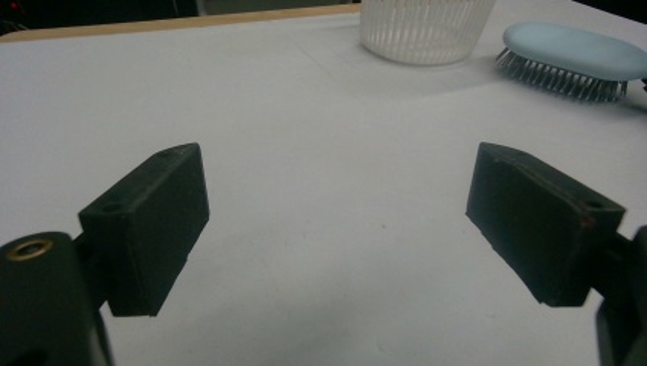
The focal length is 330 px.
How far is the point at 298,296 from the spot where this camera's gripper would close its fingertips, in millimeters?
64

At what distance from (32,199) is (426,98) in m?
0.27

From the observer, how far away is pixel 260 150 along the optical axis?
8.34 inches

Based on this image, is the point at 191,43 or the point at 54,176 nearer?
the point at 54,176

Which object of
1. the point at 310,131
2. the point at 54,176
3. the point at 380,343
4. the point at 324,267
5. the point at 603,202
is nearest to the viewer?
the point at 603,202

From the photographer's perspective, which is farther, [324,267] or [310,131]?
[310,131]

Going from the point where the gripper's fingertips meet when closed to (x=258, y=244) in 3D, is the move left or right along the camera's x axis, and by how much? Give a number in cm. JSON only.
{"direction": "left", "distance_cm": 3.6}

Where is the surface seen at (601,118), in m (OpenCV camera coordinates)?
(0.239, -0.056, 0.282)

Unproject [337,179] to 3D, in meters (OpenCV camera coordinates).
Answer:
(0.008, -0.003, 0.197)

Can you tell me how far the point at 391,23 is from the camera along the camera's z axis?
0.998ft

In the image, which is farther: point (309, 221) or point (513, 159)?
point (309, 221)

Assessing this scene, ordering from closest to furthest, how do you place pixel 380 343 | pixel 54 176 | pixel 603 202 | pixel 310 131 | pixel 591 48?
1. pixel 603 202
2. pixel 380 343
3. pixel 54 176
4. pixel 310 131
5. pixel 591 48

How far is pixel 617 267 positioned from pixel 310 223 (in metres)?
0.12

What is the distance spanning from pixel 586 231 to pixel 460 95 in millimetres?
251

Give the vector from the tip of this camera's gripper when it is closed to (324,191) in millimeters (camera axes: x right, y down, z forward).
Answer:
(-4, 9, 81)

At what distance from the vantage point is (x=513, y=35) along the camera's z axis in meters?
0.30

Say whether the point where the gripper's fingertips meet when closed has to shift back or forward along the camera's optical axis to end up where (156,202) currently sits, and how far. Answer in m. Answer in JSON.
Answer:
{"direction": "back", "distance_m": 0.034}

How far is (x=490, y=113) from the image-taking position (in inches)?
10.70

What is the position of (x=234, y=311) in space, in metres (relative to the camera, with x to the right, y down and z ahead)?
(-0.036, 0.052, 0.133)

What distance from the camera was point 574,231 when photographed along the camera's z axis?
0.07 m

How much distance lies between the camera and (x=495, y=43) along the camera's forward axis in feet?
1.33

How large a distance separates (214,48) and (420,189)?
0.25 meters

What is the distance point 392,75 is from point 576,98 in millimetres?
174

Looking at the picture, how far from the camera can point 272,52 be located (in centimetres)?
33.0

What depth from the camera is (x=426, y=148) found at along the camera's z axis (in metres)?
0.23

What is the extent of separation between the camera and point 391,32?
310 mm

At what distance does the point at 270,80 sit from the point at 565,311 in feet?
0.83
